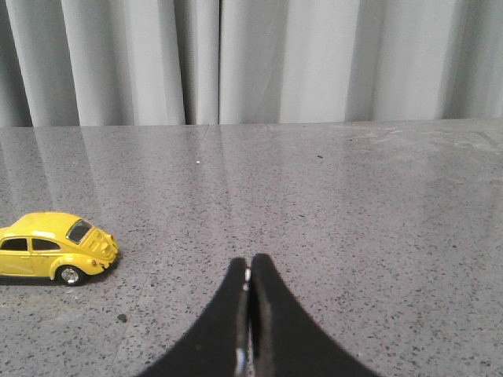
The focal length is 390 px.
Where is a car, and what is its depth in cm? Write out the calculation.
Pixel: (51, 254)
Edge pixels: (55, 280), (63, 212)
Apparent span = √((63 − 55)² + (280 − 212)²) = 68 px
Actual span ≈ 5.0 cm
Depth = focal length × actual span / apparent span = 390 × 5.0 / 68 = 28.7 cm
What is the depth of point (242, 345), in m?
0.070
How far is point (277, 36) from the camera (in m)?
0.643
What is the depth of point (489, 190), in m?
0.404
